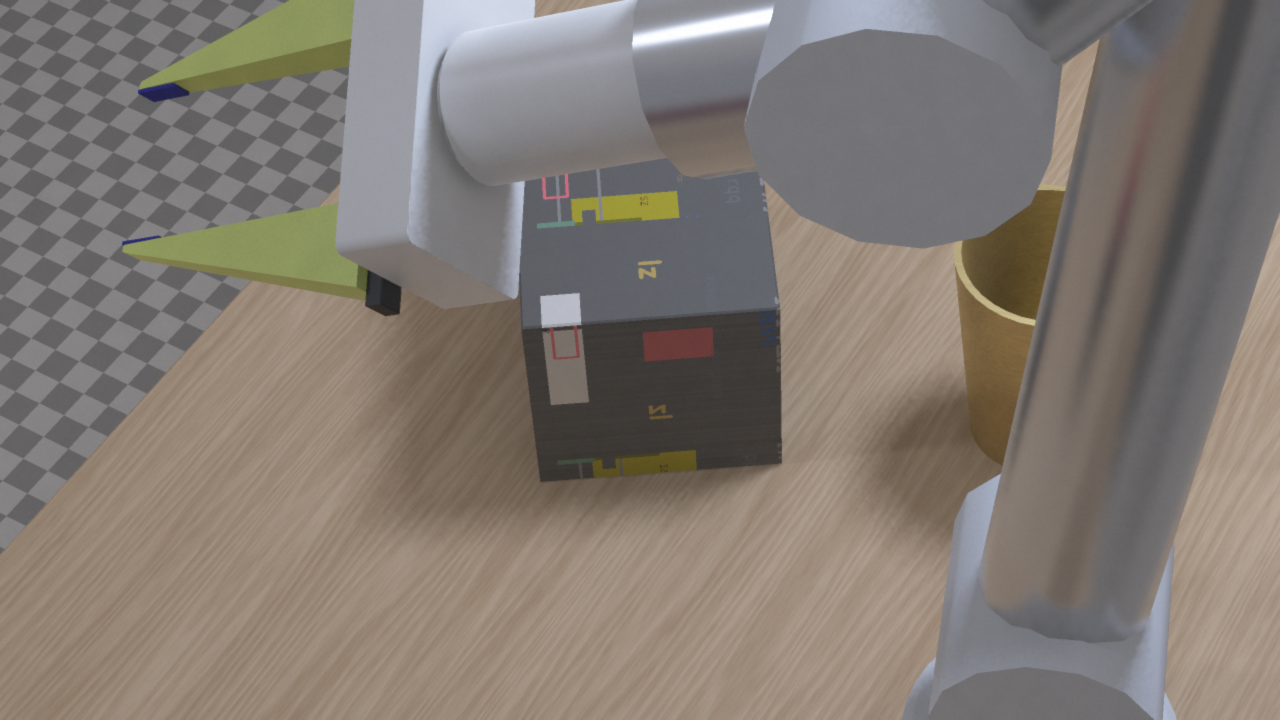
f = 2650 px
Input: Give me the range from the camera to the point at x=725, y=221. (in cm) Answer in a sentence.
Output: The distance from the camera to the point at x=725, y=221 comes out to 107.2cm.
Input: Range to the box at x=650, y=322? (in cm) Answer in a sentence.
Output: The z-distance from the camera to the box at x=650, y=322 is 104.2cm.
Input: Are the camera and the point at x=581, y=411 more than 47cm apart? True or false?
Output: true
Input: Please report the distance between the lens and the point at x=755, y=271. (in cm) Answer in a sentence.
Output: In camera coordinates, the point at x=755, y=271 has a depth of 105.3cm.
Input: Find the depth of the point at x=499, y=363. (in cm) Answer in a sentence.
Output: The distance from the camera to the point at x=499, y=363 is 116.0cm.
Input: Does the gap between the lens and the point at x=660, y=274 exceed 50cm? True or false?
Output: true
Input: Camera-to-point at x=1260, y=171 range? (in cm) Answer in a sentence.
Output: The estimated depth of the point at x=1260, y=171 from the camera is 71.3cm.
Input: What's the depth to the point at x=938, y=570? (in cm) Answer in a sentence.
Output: The range from the camera to the point at x=938, y=570 is 107.7cm.
